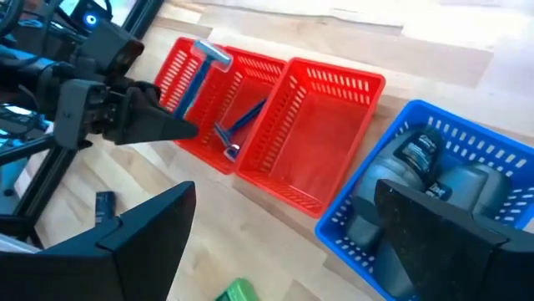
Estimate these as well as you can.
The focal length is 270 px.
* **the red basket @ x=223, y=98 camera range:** 16 inches
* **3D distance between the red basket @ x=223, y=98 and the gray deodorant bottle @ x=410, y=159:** 11 inches
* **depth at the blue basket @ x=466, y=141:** 9 inches
